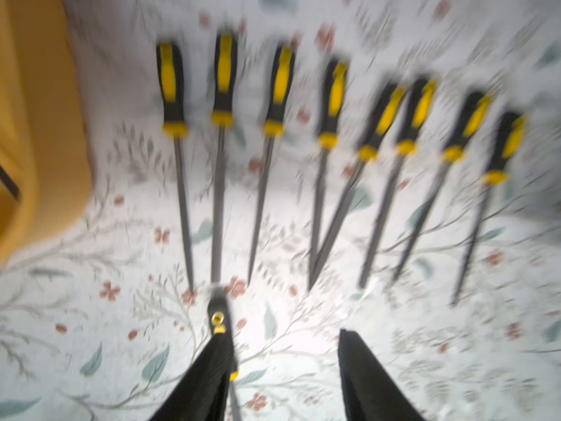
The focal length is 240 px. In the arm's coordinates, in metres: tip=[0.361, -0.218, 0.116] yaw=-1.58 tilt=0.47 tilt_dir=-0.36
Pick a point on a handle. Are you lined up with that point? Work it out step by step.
Handle: at (285, 56)
Spot straight below the gripper: (260, 271)
Gap right in the image ≈ 0.018 m
Gap up in the image ≈ 0.156 m
Image right, in the arm's axes = (cos(yaw), sin(yaw)) = (cos(-1.58), sin(-1.58)) = (-0.009, -1.000)
Image up, in the arm's axes = (-sin(yaw), cos(yaw)) = (1.000, -0.009)
Move = gap right × image right + gap up × image up = 0.018 × (-0.009, -1.000) + 0.156 × (1.000, -0.009) = (0.156, -0.019) m
Target = tip + move = (0.361, -0.218) + (0.156, -0.019) = (0.517, -0.237) m
Distance to move = √(0.156² + (-0.019)²) = 0.157 m
Lined up (within 0.02 m)? 0.157 ≥ 0.02, so no
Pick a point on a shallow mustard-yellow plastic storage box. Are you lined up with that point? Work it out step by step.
Shallow mustard-yellow plastic storage box: at (12, 94)
Spot straight below the gripper: (260, 271)
Gap right in the image ≈ -0.123 m
Gap up in the image ≈ 0.101 m
Image right, in the arm's axes = (cos(yaw), sin(yaw)) = (cos(-1.58), sin(-1.58)) = (-0.009, -1.000)
Image up, in the arm's axes = (-sin(yaw), cos(yaw)) = (1.000, -0.009)
Move = gap right × image right + gap up × image up = -0.123 × (-0.009, -1.000) + 0.101 × (1.000, -0.009) = (0.102, 0.122) m
Target = tip + move = (0.361, -0.218) + (0.102, 0.122) = (0.463, -0.096) m
Distance to move = √(0.102² + 0.122²) = 0.159 m
Lined up (within 0.02 m)? 0.159 ≥ 0.02, so no
